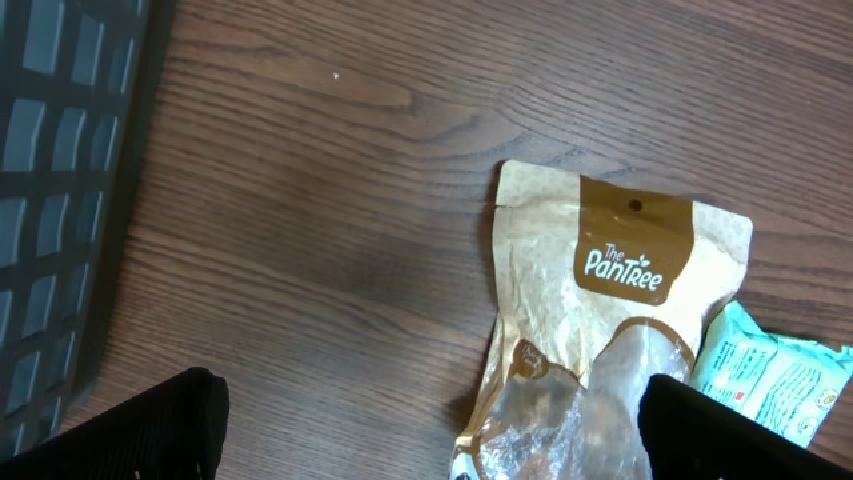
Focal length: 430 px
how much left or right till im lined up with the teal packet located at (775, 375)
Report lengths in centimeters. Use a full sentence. The sideways correction needed to align the end effector with the teal packet located at (775, 375) is 19.5 centimeters to the right.
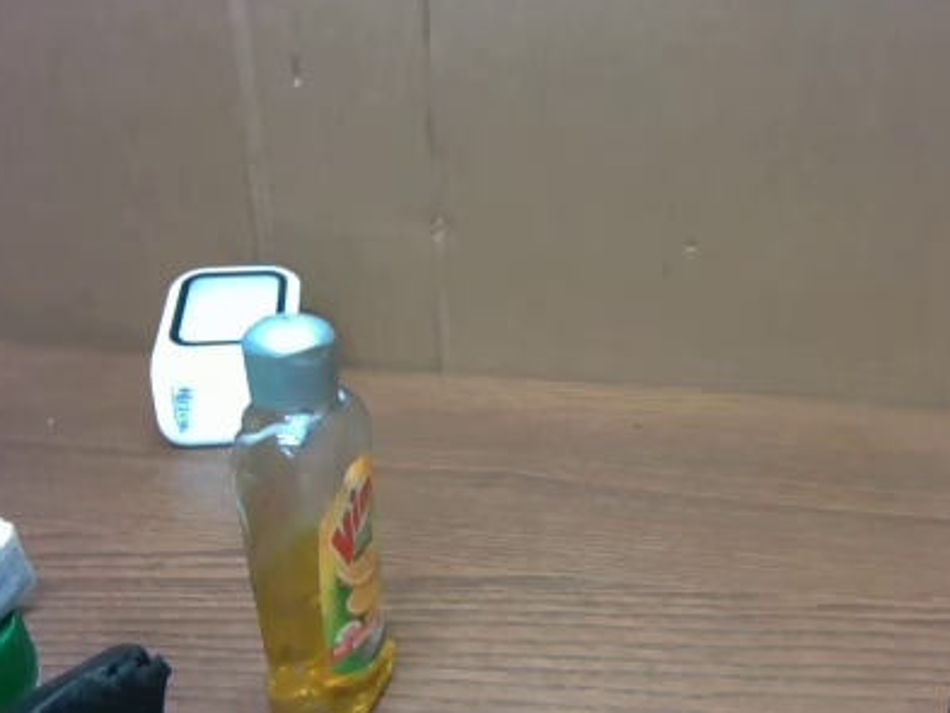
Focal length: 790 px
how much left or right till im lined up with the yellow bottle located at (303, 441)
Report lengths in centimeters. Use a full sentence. The sideways correction needed to align the end effector with the yellow bottle located at (303, 441) is 9.6 centimeters to the left.
